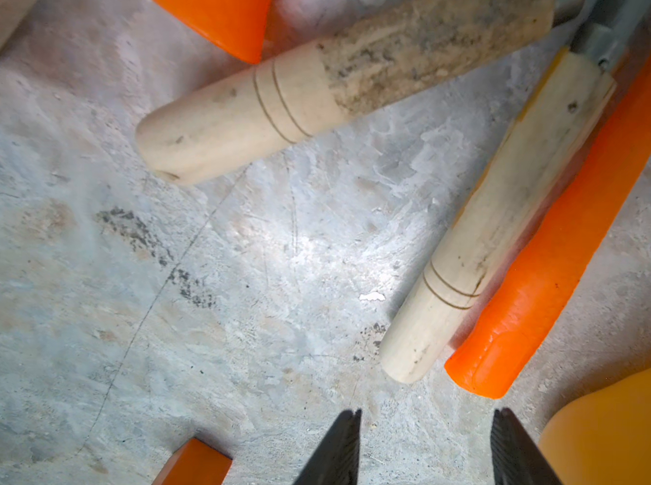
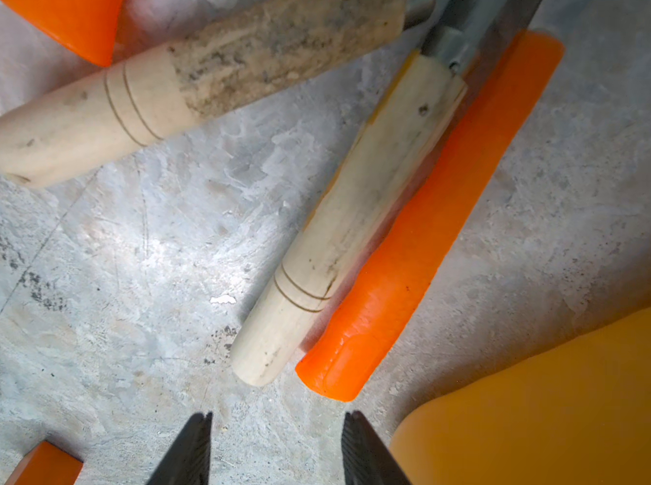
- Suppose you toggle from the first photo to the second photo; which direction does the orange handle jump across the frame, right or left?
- Left
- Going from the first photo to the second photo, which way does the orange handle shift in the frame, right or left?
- Left
